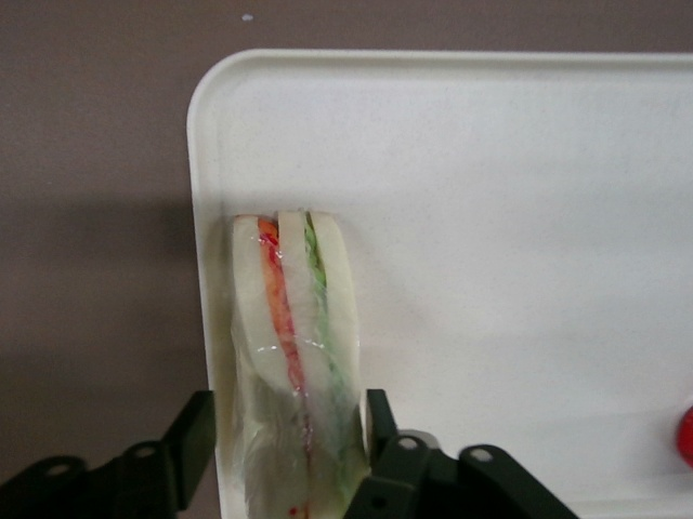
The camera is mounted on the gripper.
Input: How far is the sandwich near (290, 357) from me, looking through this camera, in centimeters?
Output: 15.7 centimeters
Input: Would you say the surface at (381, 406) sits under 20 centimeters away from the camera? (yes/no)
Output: Yes
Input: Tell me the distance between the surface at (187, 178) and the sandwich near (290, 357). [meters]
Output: 0.106 meters
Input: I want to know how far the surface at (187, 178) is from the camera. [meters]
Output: 0.203 meters
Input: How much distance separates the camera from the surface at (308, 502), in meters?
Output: 0.140 meters
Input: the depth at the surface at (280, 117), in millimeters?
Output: 200 millimeters
